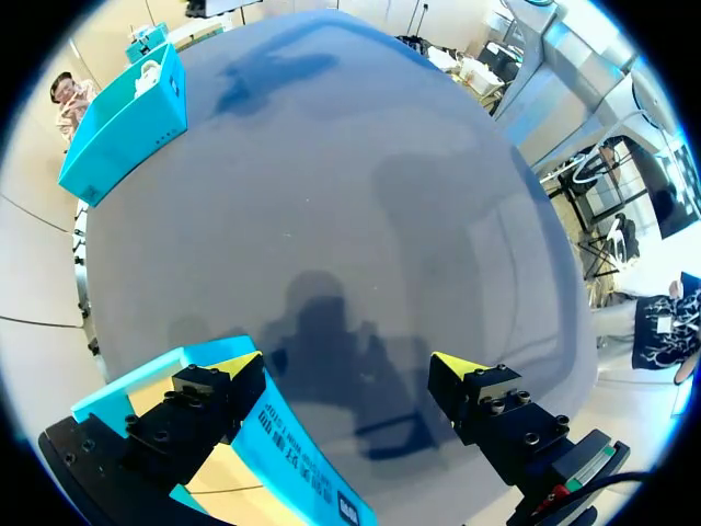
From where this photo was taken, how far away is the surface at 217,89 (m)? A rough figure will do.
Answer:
Maybe 0.34m.
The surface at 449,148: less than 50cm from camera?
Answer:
yes
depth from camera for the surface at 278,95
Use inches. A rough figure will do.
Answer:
I'd estimate 14in.
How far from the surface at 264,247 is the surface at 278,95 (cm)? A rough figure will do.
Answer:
Straight line: 31cm.
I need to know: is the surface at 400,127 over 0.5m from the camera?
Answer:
no
